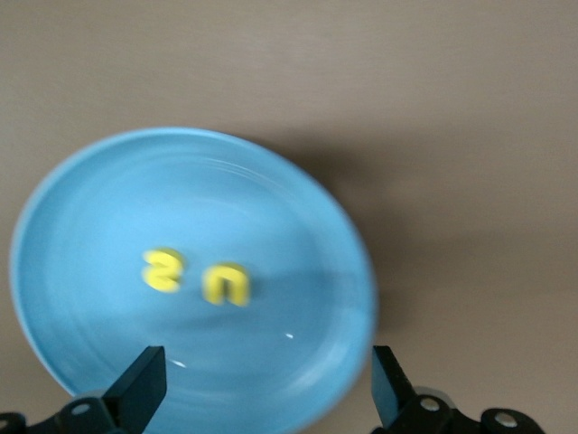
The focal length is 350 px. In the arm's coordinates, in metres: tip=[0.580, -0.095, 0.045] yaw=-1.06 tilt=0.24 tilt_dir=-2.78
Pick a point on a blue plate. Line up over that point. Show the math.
Blue plate: at (298, 226)
Spot straight below the gripper: (276, 302)
Error right in the picture ≈ 0.013 m
Error up in the picture ≈ 0.049 m
Picture right, in the arm's axes = (cos(yaw), sin(yaw)) = (cos(-1.06), sin(-1.06)) = (0.489, -0.872)
Picture up, in the arm's axes = (-sin(yaw), cos(yaw)) = (0.872, 0.489)
Move = error right × picture right + error up × picture up = 0.013 × (0.489, -0.872) + 0.049 × (0.872, 0.489) = (0.049, 0.013) m
New position = tip + move = (0.580, -0.095) + (0.049, 0.013) = (0.629, -0.082) m
Length of the move = √(0.049² + 0.013²) = 0.051 m
Already lined up (within 0.02 m)? 0.051 ≥ 0.02, so no
